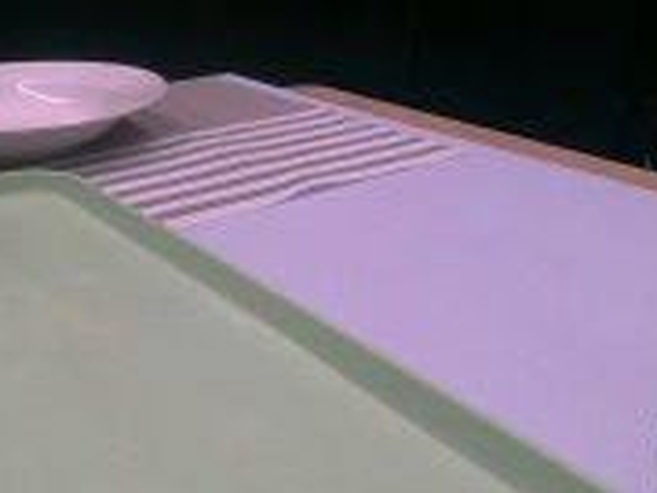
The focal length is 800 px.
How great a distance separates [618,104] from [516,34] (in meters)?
0.196

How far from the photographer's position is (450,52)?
1426mm

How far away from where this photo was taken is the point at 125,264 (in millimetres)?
354

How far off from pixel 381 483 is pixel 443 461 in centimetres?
2.2

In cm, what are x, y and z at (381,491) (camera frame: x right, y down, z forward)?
(1.4, 7.0, 22.6)

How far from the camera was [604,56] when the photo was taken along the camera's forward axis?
52.99 inches

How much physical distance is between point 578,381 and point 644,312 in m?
0.071

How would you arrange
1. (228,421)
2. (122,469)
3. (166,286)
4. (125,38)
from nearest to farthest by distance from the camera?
(122,469) → (228,421) → (166,286) → (125,38)

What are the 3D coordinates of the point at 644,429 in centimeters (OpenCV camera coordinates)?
(10.2, 6.0, 27.3)

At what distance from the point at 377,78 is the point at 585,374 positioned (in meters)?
1.078

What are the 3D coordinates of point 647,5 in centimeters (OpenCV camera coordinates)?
(47.4, -36.2, 130.2)

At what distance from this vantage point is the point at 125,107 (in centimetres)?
53.2

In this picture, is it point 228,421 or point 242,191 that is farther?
point 242,191

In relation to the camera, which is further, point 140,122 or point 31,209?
point 140,122

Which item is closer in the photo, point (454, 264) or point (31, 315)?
point (31, 315)

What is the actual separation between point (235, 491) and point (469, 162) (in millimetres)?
353

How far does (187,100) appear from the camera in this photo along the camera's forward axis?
65.8 centimetres

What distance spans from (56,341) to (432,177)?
282 mm

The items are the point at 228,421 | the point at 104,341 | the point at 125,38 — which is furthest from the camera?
the point at 125,38

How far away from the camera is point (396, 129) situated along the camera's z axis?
600mm

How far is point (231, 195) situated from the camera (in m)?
0.457

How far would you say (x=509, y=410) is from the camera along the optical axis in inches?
10.89

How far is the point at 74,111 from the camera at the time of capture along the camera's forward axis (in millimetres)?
574
